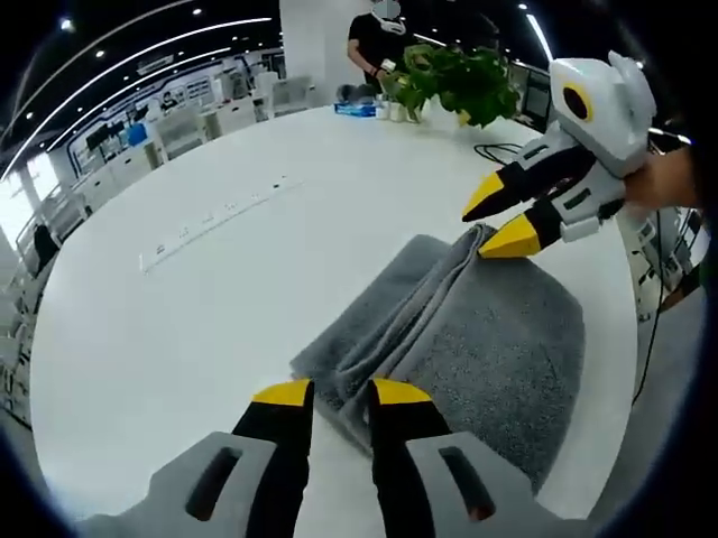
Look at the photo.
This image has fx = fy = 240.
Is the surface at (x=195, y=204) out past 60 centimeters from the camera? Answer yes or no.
no
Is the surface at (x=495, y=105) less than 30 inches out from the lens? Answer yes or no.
yes
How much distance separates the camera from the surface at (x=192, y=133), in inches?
63.4 inches
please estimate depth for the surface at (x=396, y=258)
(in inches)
8.4 inches
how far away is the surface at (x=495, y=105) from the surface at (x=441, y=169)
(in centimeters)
28.9 centimeters
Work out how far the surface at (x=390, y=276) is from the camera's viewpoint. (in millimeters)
197 millimeters
